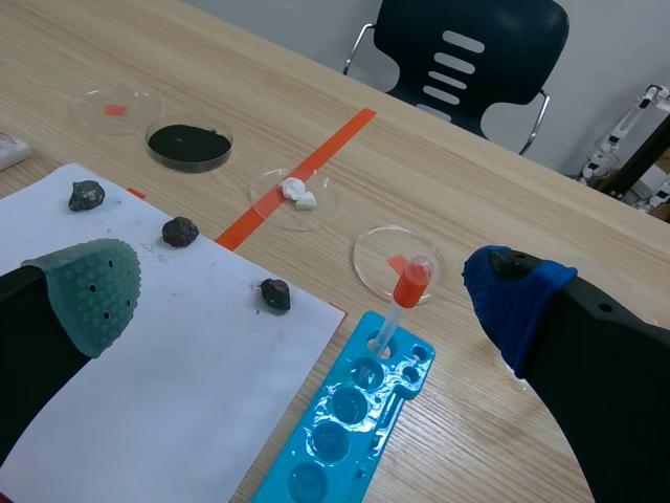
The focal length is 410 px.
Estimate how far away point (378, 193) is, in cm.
45.2
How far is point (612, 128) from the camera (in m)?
1.083
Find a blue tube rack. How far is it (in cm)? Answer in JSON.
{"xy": [327, 463], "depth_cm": 22.5}
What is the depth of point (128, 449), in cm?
24.3
